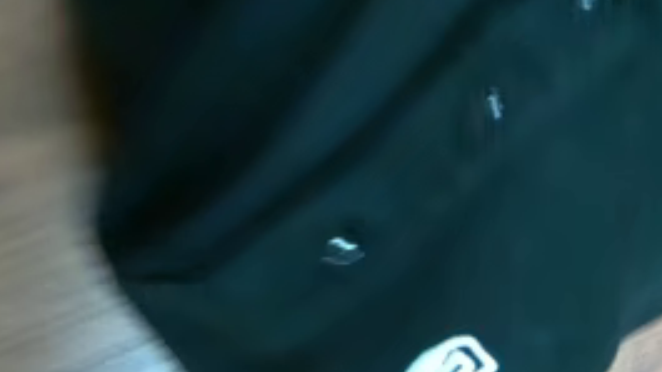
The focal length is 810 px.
camera-nearest of pixel column 660, row 323 and pixel column 81, row 148: pixel column 81, row 148
measured depth of pixel column 23, row 76: 8.1 inches
deeper object, pixel column 116, row 298 vs pixel column 331, row 163: pixel column 116, row 298
pixel column 331, row 163 to pixel column 660, row 323 dist: 6.3 inches
distance pixel column 116, row 298 to pixel column 1, row 298: 1.3 inches
